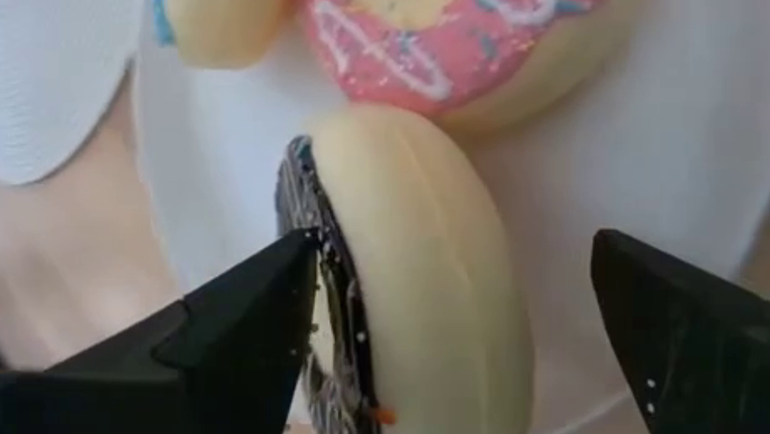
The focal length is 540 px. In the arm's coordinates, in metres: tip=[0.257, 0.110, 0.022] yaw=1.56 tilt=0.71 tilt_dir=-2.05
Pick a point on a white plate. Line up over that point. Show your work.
White plate: at (650, 160)
Where the gripper would land: (470, 254)
Error right in the picture ≈ 0.029 m
Error up in the picture ≈ 0.019 m
Picture right, in the arm's axes = (cos(yaw), sin(yaw)) = (cos(1.56), sin(1.56)) = (0.011, 1.000)
Picture up, in the arm's axes = (-sin(yaw), cos(yaw)) = (-1.000, 0.011)
Move = error right * picture right + error up * picture up = 0.029 * (0.011, 1.000) + 0.019 * (-1.000, 0.011) = (-0.019, 0.029) m
New position = tip + move = (0.257, 0.110) + (-0.019, 0.029) = (0.238, 0.139) m
Length of the move = sqrt((-0.019)^2 + 0.029^2) = 0.035 m
Lined up to begin with (within 0.02 m)? 0.035 >= 0.02, so no
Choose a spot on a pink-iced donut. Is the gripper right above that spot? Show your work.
Pink-iced donut: at (464, 51)
Where the gripper would land: (470, 254)
Error right in the picture ≈ -0.001 m
Error up in the picture ≈ 0.041 m
Picture right, in the arm's axes = (cos(yaw), sin(yaw)) = (cos(1.56), sin(1.56)) = (0.011, 1.000)
Picture up, in the arm's axes = (-sin(yaw), cos(yaw)) = (-1.000, 0.011)
Move = error right * picture right + error up * picture up = -0.001 * (0.011, 1.000) + 0.041 * (-1.000, 0.011) = (-0.041, -0.001) m
New position = tip + move = (0.257, 0.110) + (-0.041, -0.001) = (0.216, 0.109) m
Length of the move = sqrt((-0.041)^2 + (-0.001)^2) = 0.041 m
Lined up (within 0.02 m)? 0.041 >= 0.02, so no
